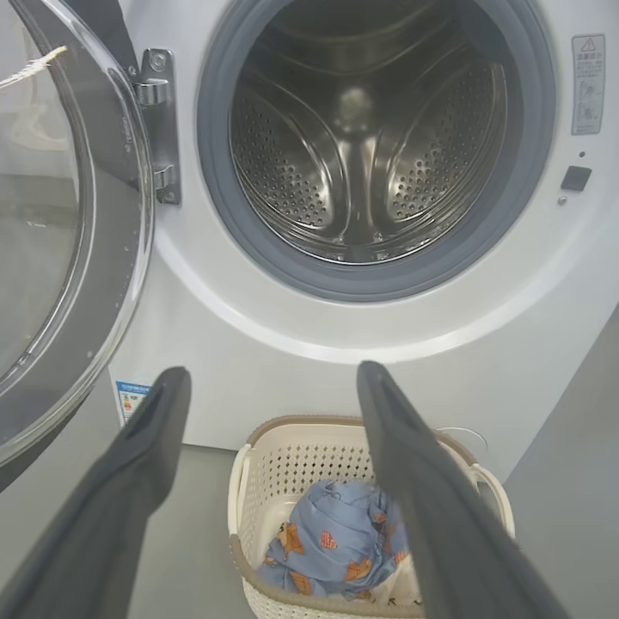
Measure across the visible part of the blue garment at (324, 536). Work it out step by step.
Physical span ~ 12.2 cm
Edge pixels: (291, 514), (386, 577)
Apparent span = sqrt((386 - 291)**2 + (577 - 514)**2) = 114 px
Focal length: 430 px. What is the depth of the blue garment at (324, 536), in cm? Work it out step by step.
Depth = focal length * physical span / apparent span = 430 * 12.2 / 114 = 46.0 cm
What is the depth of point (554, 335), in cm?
45.9
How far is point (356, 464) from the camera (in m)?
0.57
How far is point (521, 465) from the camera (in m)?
0.65
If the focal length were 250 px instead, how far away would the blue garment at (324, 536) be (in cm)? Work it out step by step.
Depth = focal length * physical span / apparent span = 250 * 12.2 / 114 = 26.8 cm
